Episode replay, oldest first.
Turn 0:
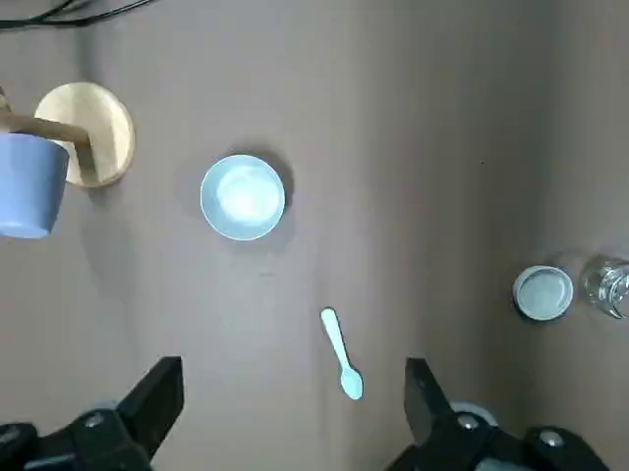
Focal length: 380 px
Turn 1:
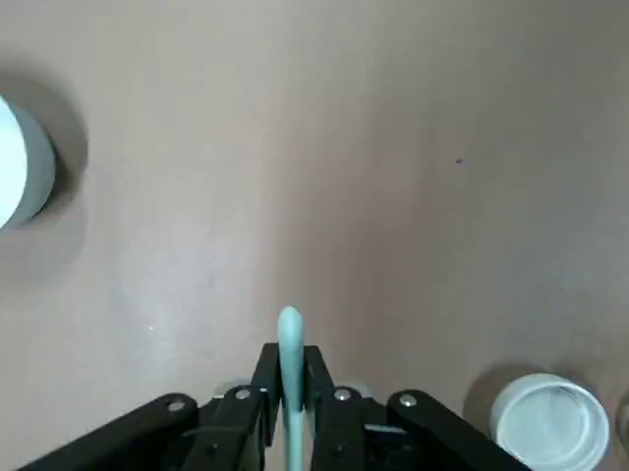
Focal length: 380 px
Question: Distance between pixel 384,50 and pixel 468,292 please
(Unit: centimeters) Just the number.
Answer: 19.3

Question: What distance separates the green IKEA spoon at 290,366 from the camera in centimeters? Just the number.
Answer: 14.2

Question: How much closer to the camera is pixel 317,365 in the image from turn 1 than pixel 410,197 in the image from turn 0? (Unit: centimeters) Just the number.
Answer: 43.9

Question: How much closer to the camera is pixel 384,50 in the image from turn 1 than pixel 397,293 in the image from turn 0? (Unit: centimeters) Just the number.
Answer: 32.0

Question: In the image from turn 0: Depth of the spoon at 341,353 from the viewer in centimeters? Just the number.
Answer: 61.1

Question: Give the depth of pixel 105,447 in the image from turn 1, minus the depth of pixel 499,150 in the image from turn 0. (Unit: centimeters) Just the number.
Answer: -47.1

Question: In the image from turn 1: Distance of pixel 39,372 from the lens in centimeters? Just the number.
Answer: 30.6

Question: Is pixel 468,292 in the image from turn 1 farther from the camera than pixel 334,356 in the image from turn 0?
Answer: No.

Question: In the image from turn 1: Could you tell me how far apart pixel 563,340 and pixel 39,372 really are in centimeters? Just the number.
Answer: 42.1

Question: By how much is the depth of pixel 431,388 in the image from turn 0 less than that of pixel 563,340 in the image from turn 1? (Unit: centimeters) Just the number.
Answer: 18.4

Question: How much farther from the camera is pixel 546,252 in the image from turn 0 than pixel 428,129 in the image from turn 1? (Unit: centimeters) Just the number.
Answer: 29.8

